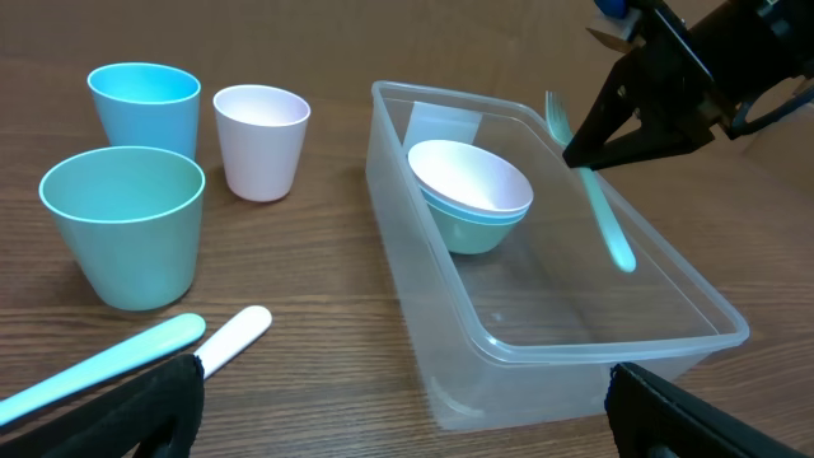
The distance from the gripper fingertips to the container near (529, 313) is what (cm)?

27.8

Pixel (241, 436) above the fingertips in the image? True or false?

false

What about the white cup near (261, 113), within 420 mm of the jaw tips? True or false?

true

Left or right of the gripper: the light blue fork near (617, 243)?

right

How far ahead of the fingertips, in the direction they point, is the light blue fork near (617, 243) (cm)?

19.6

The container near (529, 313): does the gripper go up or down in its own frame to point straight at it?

down

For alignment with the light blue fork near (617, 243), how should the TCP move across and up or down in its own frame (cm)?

15.3 to the right, then 6.9 down

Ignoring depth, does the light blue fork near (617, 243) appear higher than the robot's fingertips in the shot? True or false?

true

